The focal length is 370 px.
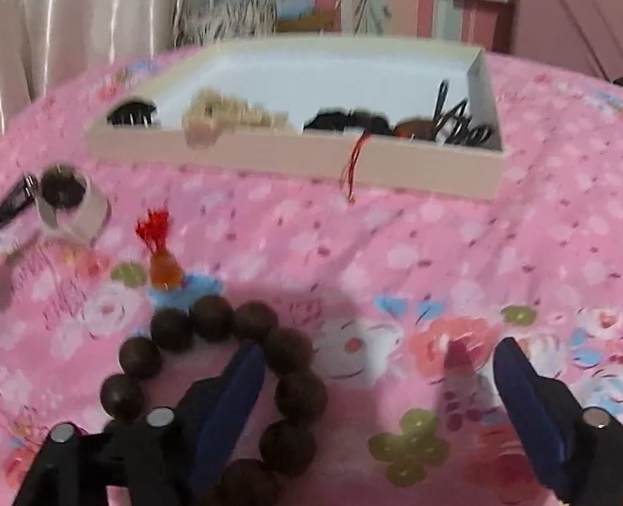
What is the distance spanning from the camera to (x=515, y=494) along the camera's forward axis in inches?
3.59

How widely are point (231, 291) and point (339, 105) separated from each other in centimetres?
20.4

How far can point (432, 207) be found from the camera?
200 mm

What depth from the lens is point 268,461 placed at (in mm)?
110

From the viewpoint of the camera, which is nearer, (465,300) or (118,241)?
(465,300)

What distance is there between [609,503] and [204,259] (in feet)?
0.620

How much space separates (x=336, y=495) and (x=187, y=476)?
62mm

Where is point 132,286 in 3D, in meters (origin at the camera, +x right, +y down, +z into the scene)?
(-0.095, 0.018, 0.181)

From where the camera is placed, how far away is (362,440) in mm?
117

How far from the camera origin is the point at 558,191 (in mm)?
193

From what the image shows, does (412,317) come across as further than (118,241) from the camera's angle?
No

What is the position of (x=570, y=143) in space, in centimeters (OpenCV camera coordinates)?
(19.4, -8.4, 22.6)

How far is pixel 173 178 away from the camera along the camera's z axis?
0.251 m

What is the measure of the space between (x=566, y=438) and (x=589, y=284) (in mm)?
123

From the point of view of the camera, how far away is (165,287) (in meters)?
0.177

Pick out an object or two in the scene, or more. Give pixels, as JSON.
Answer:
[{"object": "bead bracelet", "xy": [301, 395]}]

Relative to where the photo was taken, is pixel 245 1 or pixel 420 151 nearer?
pixel 420 151

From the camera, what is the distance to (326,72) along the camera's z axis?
366 mm
